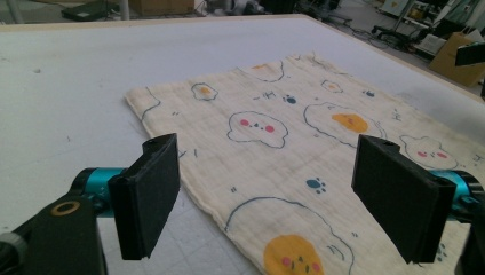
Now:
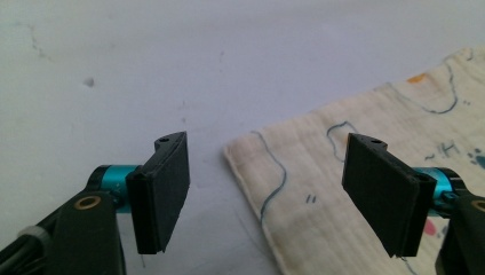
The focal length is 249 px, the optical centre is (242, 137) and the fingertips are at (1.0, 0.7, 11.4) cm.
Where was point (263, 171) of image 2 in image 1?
[146, 101]
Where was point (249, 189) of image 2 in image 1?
[137, 109]
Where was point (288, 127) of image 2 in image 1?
[166, 85]
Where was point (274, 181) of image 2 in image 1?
[152, 105]
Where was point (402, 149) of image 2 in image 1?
[240, 95]
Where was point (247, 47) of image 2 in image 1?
[148, 54]
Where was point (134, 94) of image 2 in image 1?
[68, 76]
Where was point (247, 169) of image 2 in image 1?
[136, 100]
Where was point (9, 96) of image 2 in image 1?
out of view
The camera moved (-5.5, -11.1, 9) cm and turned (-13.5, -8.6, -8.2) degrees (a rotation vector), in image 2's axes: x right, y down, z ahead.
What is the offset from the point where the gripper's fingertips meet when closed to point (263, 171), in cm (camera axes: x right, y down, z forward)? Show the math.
In image 1: (146, 101)
Lens distortion: small
Without the rotation = (146, 101) rotated by (13.5, 8.6, 8.2) degrees = (192, 30)
Parallax in y = 30 - 171 = -141 px
Pixels from centre = 30 - 137 = -107 px
Depth = (focal length × move down - pixels from centre × move ahead) / parallax = (249 × (-11.1) - (-107) × 9) / (-141) = (-2763.9 - (-963)) / (-141) = -1800.9 / (-141) = 12.8 cm
Right of the camera = (x - centre x) × depth / focal length = (263 - 242) × 12.8 / 249 = 1.1 cm
Down from the camera = (y - centre y) × depth / focal length = (171 - 137) × 12.8 / 249 = 1.7 cm
Offset = (right, down, depth) - fingertips = (1.1, 1.7, 12.8) - (1.0, 0.7, 11.4) = (0.1, 1.0, 1.4) cm
If I closed now, would that point be between the fingertips? maybe
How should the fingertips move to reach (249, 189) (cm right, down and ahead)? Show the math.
In image 1: (137, 109)
Lens distortion: small
Without the rotation = (137, 109) rotated by (13.5, 8.6, 8.2) degrees = (183, 37)
Parallax in y = 37 - 189 = -152 px
Pixels from centre = 37 - 137 = -100 px
Depth = (focal length × move down - pixels from centre × move ahead) / parallax = (249 × (-11.1) - (-100) × 9) / (-152) = (-2763.9 - (-900)) / (-152) = -1863.9 / (-152) = 12.3 cm
Right of the camera = (x - centre x) × depth / focal length = (249 - 242) × 12.3 / 249 = 0.3 cm
Down from the camera = (y - centre y) × depth / focal length = (189 - 137) × 12.3 / 249 = 2.6 cm
Offset = (right, down, depth) - fingertips = (0.3, 2.6, 12.3) - (1.0, 0.7, 11.4) = (-0.7, 1.9, 0.9) cm
If I closed now, would that point be between the fingertips? no
